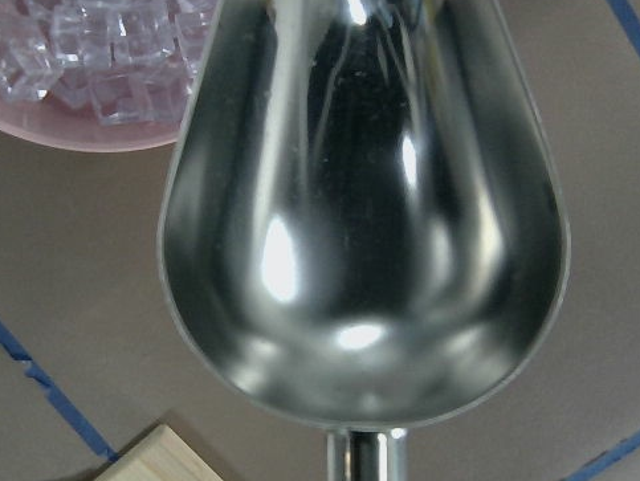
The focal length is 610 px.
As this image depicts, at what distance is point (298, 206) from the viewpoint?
0.444ft

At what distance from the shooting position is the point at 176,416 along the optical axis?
1.217ft

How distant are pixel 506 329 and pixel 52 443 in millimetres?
326

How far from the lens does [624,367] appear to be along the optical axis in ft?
1.263

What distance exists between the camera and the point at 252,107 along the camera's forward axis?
134 millimetres

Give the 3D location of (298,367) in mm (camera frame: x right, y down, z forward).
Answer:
(-5, 28, 133)

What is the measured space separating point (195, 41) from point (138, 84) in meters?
0.032

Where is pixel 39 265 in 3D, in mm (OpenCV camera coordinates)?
(-162, 15, 350)

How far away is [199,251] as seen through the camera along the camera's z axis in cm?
14.1

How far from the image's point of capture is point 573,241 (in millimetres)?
369

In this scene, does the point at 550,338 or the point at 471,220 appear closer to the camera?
the point at 471,220

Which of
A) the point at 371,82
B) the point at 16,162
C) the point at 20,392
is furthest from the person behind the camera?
the point at 20,392

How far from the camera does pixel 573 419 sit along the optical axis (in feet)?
1.276

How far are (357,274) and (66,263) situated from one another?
264mm

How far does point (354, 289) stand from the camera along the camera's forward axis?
0.135 meters

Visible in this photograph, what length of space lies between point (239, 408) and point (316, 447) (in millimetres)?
54

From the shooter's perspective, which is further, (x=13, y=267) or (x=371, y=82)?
(x=13, y=267)

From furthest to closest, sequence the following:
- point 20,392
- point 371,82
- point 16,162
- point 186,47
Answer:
point 20,392 → point 16,162 → point 186,47 → point 371,82

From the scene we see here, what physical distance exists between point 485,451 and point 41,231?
0.301 metres

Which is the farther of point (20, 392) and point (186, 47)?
point (20, 392)

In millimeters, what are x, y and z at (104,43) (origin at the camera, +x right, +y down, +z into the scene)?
(-97, -89, 277)

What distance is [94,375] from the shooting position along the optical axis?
36.3cm

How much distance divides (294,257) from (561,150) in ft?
0.888
